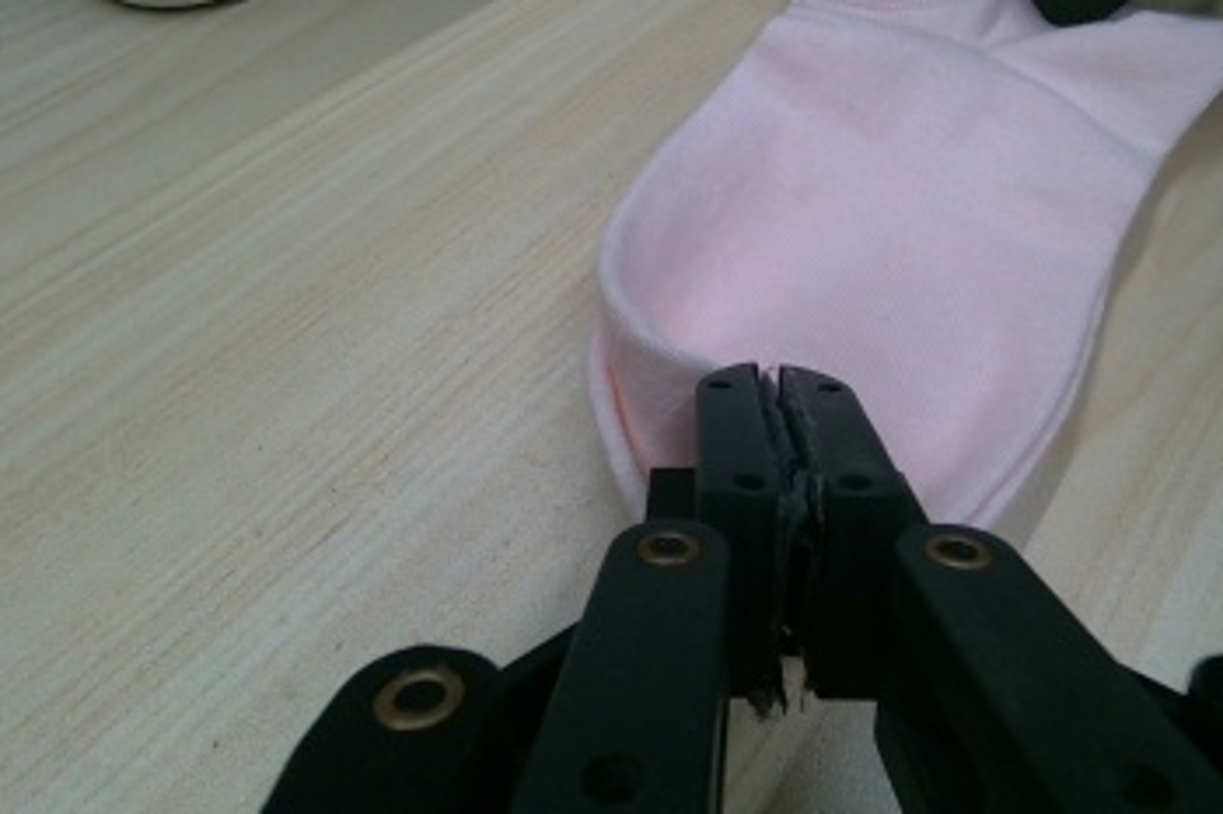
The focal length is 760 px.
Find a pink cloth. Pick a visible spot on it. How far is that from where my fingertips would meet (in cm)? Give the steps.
Where the fingertips would meet: pixel (771, 438), depth ~ 11.2 cm
Pink cloth: pixel (868, 225), depth ~ 12.6 cm
Ahead = object depth - fingertip depth = 12.6 - 11.2 = 1.4 cm
Right of the fingertips ~ 1.8 cm
Down from the fingertips ~ -3.5 cm
Distance = sqrt(ahead**2 + right**2 + down**2) = sqrt(1.4**2 + 1.8**2 + (-3.5)**2) = 4.2 cm
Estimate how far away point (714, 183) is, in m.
0.126
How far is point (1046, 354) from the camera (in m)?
0.111
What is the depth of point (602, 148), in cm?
15.9
